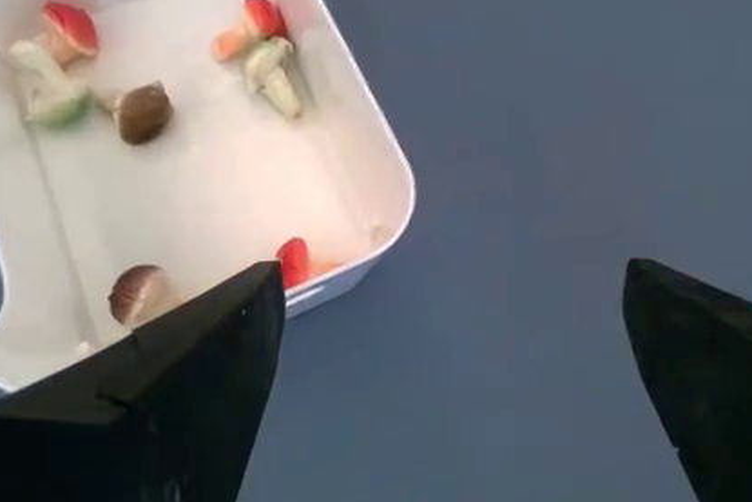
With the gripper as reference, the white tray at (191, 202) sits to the left.
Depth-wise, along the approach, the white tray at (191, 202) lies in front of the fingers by 149 mm.
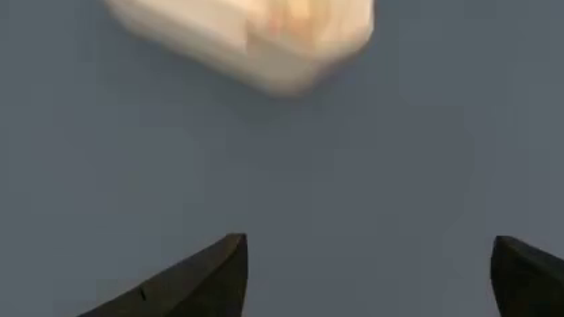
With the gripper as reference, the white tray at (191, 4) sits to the left.
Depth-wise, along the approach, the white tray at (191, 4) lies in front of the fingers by 153 mm.
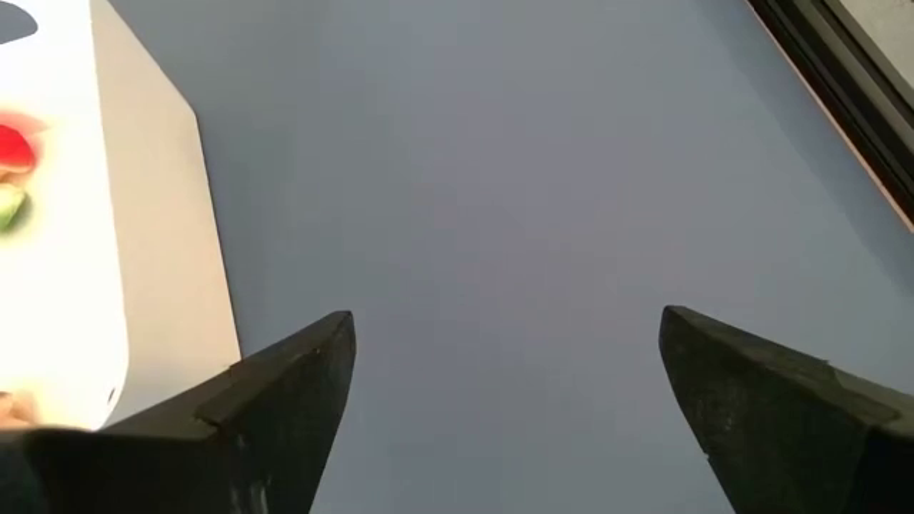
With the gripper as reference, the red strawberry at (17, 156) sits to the left.
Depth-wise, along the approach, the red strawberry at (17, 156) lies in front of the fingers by 138 mm.
